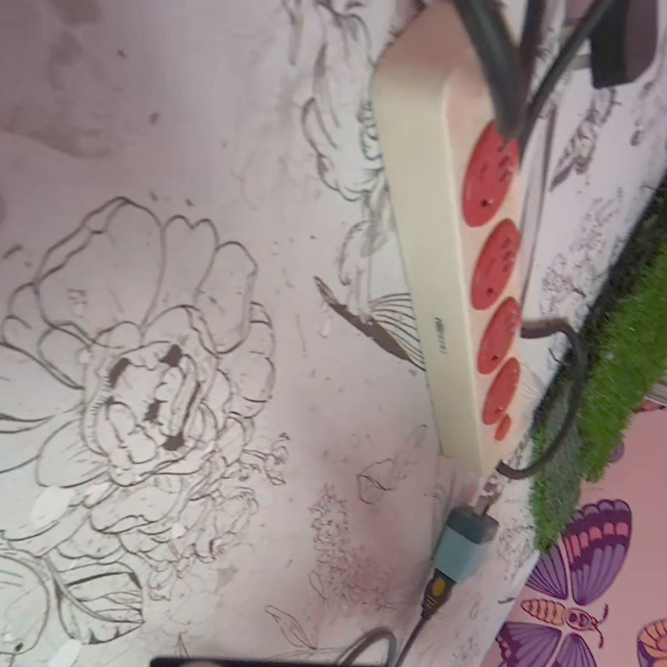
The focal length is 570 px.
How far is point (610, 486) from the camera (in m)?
0.833
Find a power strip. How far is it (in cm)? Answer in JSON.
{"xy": [457, 175], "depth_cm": 19.8}
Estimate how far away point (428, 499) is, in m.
0.386
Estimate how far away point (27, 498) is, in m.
0.156
